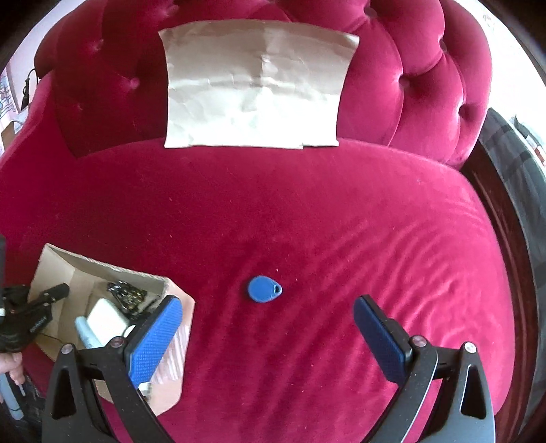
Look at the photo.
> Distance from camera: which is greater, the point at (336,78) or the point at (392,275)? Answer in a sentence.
My answer is the point at (336,78).
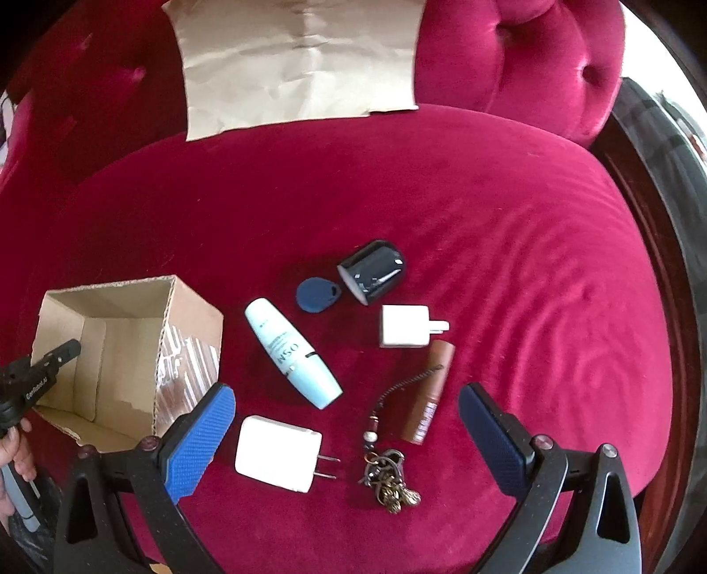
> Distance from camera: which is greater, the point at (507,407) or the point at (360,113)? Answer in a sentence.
My answer is the point at (360,113).
